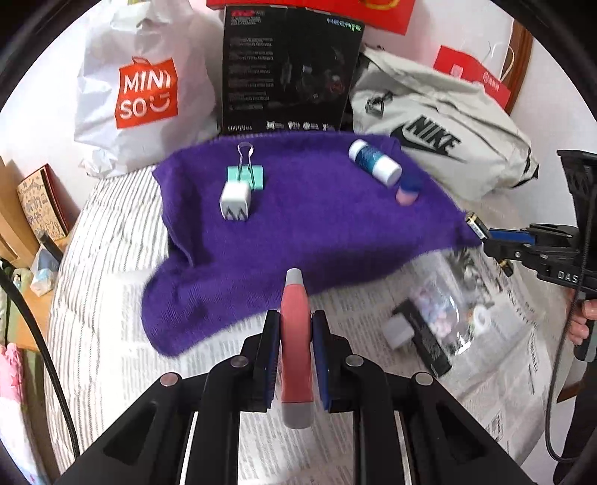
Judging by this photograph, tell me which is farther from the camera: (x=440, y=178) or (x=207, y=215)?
(x=440, y=178)

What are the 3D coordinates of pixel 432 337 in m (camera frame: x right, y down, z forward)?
(0.118, 0.068, 0.164)

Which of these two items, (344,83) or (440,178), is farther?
(440,178)

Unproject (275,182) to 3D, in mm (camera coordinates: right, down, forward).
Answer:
(-23, -91, 262)

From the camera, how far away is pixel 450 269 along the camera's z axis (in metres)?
0.225

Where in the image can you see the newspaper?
[496,373]

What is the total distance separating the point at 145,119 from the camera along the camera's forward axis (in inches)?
7.74

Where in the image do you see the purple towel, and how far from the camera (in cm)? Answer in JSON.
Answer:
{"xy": [299, 220], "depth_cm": 23.1}

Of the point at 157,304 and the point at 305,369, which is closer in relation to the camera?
the point at 305,369

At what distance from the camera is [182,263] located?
156 millimetres

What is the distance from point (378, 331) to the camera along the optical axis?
0.581 ft

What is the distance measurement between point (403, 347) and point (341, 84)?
379mm

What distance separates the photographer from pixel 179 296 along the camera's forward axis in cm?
13.7

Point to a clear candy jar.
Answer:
(437, 313)

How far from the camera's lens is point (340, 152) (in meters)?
0.314

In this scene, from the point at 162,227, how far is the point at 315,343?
0.206 meters

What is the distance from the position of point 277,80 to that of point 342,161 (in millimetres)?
164

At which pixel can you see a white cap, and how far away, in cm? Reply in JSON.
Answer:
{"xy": [481, 317], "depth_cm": 16.0}

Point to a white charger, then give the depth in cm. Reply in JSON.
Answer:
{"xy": [235, 203], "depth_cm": 20.8}

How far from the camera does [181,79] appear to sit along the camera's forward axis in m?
0.178

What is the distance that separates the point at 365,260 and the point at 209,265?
0.417 ft

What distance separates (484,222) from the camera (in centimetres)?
30.0

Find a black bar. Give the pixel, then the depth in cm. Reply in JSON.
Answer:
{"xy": [425, 340], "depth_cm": 16.3}
